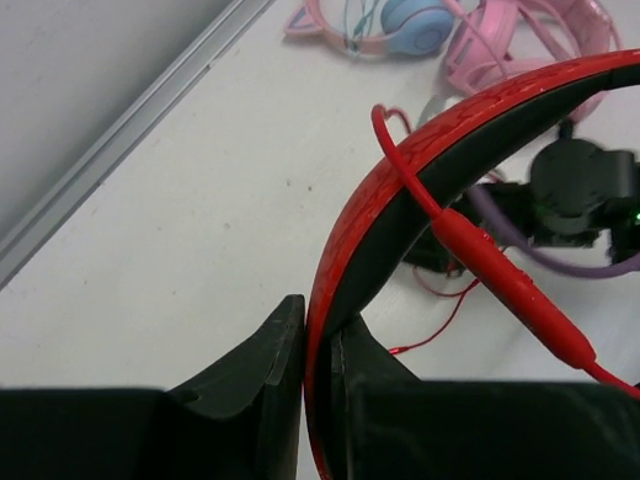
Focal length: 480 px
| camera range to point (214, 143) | 607 mm |
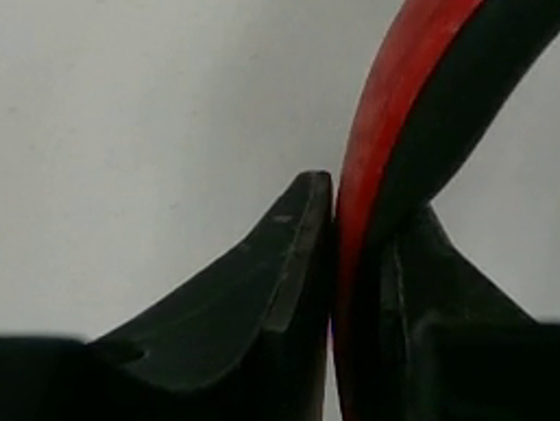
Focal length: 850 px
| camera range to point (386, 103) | 108 mm |
